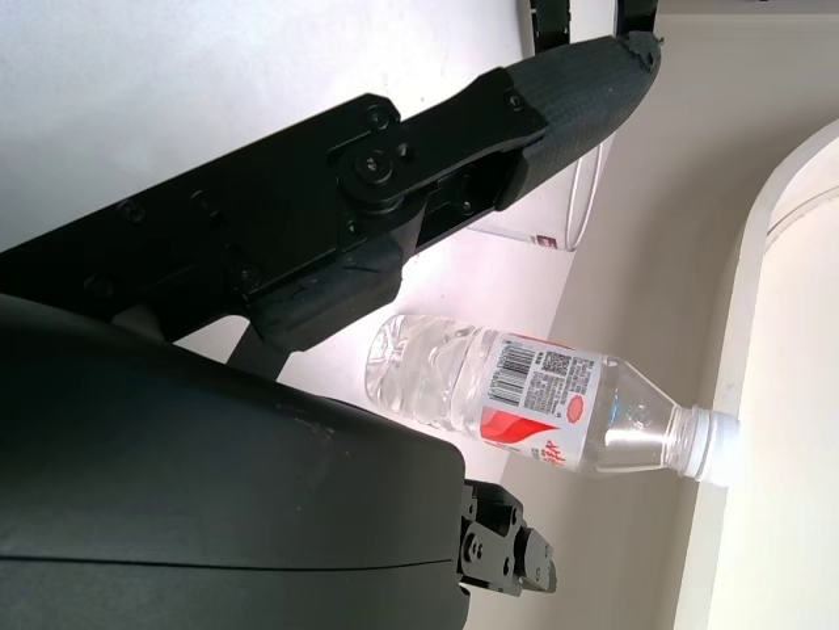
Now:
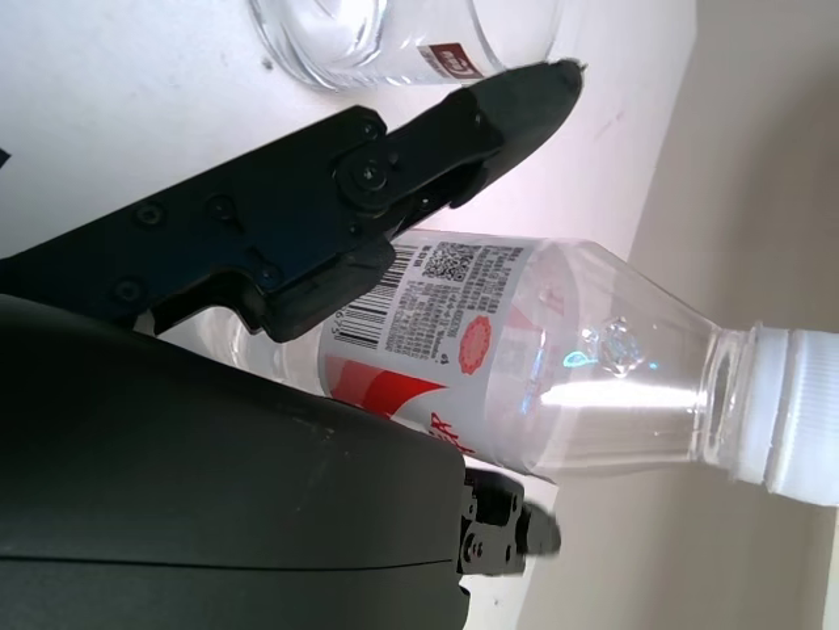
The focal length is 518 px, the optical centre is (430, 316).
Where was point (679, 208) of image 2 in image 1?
[599, 265]
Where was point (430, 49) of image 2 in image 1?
[536, 236]
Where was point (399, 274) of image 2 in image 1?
[526, 367]
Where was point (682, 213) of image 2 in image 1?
[601, 269]
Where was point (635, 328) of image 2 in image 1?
[648, 407]
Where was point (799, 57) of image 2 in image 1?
[691, 155]
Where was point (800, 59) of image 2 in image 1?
[692, 157]
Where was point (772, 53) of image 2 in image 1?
[673, 149]
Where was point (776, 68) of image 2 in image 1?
[675, 161]
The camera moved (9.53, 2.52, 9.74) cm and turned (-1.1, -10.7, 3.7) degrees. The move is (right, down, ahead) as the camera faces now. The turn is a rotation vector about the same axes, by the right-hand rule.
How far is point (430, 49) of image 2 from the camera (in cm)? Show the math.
Match in image 1: (536, 236)
Lens distortion: small
Corrected for the turn = (536, 236) rotated by (1.1, 10.7, -3.7) degrees = (636, 210)
Disparity in x = 636 - 430 = 206 px
Pixels from centre = 636 - 430 = 206 px
Depth = (focal length * move right - pixels from centre * move ahead) / disparity = (518 * 9.53 - 206 * 9.74) / 206 = (4936.54 - 2006.44) / 206 = 2930.1 / 206 = 14.2 cm
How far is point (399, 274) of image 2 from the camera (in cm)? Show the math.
Match in image 1: (526, 367)
Lens distortion: small
Corrected for the turn = (526, 367) rotated by (1.1, 10.7, -3.7) degrees = (634, 350)
Disparity in x = 634 - 399 = 235 px
Pixels from centre = 634 - 430 = 204 px
Depth = (focal length * move right - pixels from centre * move ahead) / disparity = (518 * 9.53 - 204 * 9.74) / 235 = (4936.54 - 1986.96) / 235 = 2949.58 / 235 = 12.6 cm
